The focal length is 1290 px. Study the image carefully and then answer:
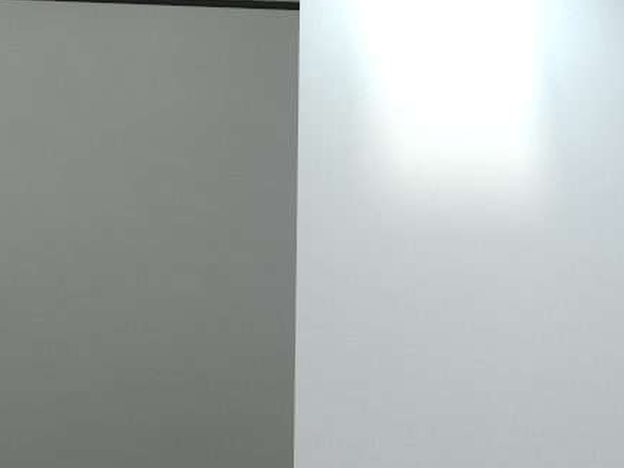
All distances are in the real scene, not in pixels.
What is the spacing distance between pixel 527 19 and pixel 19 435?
5.49 meters

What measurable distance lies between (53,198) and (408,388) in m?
3.36

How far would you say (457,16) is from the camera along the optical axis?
16.3 feet

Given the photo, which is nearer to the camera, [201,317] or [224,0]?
[224,0]

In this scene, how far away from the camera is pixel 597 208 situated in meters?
4.87

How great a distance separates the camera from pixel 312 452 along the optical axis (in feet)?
15.5

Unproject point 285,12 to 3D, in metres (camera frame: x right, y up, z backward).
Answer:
(-0.12, 1.10, -6.55)

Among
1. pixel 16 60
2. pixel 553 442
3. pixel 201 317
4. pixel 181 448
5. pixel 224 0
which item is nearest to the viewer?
pixel 553 442

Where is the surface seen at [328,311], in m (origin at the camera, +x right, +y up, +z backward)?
(0.06, -0.29, -4.80)

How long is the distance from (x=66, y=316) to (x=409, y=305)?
3893 mm

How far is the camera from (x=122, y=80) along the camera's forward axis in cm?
688

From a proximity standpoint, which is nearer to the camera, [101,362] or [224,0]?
[224,0]

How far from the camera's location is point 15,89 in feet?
22.8

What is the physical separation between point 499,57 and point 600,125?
0.47 m

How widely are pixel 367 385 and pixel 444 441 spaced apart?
353 millimetres

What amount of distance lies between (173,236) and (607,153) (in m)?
3.42

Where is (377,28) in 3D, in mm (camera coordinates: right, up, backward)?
(253, 783, -4959)

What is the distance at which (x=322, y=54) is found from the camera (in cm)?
494

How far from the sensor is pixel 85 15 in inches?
260

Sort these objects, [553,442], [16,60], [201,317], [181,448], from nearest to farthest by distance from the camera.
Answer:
[553,442] → [16,60] → [201,317] → [181,448]

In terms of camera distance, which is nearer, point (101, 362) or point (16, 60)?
point (16, 60)

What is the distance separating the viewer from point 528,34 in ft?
16.3

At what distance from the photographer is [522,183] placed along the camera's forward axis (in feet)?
16.0
